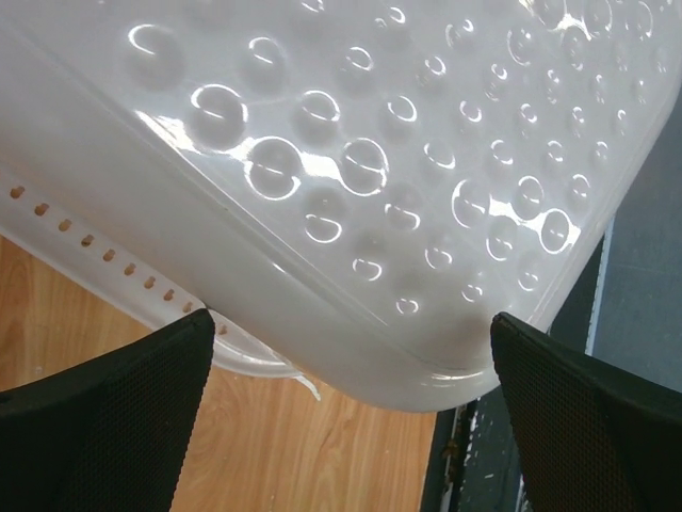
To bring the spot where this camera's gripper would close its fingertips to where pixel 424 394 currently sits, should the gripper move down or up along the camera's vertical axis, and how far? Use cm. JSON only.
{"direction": "down", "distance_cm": 2.4}

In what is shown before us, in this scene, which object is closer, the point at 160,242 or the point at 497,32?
the point at 160,242

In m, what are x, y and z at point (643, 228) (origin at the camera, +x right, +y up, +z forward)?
(0.288, 0.026, 0.429)

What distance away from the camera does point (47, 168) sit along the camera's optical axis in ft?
0.350

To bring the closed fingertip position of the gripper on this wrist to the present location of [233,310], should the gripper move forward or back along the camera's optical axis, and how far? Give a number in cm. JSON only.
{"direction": "back", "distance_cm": 2.0}

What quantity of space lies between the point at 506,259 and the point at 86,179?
0.128 metres

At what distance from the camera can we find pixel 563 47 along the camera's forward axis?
0.553ft

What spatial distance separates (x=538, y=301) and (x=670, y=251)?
39.0 cm

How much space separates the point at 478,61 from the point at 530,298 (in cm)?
8.4

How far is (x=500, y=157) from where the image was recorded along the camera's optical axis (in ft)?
0.511

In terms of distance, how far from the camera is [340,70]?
0.424ft

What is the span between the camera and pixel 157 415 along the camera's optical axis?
0.355 ft

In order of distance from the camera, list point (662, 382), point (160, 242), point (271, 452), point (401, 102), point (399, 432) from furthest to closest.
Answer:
point (662, 382) > point (399, 432) > point (271, 452) > point (401, 102) > point (160, 242)

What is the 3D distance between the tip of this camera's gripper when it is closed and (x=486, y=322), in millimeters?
47

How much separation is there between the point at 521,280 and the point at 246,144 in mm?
105

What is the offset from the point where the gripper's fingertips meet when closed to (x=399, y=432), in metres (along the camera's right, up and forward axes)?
(0.038, -0.104, 0.172)

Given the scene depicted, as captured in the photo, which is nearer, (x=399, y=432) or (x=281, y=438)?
(x=281, y=438)

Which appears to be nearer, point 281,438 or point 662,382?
point 281,438

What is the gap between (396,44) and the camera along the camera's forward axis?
13.8 cm

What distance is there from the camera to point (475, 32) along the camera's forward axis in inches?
5.86

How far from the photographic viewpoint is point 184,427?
126 mm

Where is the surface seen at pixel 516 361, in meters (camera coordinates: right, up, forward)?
(0.048, -0.029, 0.124)

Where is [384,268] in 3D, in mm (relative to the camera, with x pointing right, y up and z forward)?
(13, -4, 136)

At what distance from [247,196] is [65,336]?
0.165 m

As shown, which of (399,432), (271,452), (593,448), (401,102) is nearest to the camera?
(593,448)

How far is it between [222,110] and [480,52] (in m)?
0.090

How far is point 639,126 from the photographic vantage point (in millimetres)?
191
